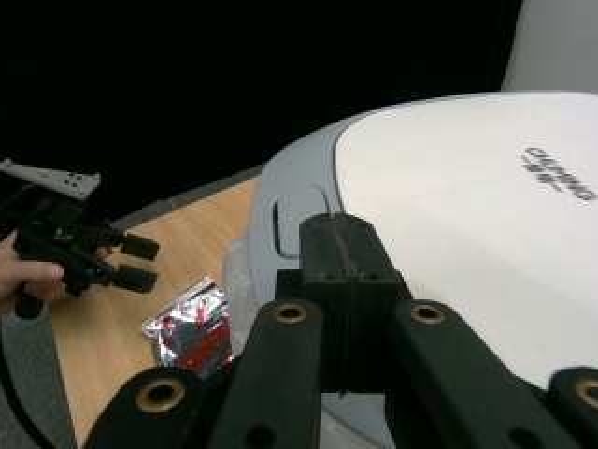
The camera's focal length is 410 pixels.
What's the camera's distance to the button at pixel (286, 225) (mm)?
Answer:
That's 150 mm.
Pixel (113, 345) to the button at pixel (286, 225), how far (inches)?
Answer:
It's about 13.8 in.
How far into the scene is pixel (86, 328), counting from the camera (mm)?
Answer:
Its depth is about 440 mm.
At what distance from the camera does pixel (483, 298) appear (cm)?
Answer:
Around 11.4 cm.
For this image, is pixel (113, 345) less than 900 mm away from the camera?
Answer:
Yes
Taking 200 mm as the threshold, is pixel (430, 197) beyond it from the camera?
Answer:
No
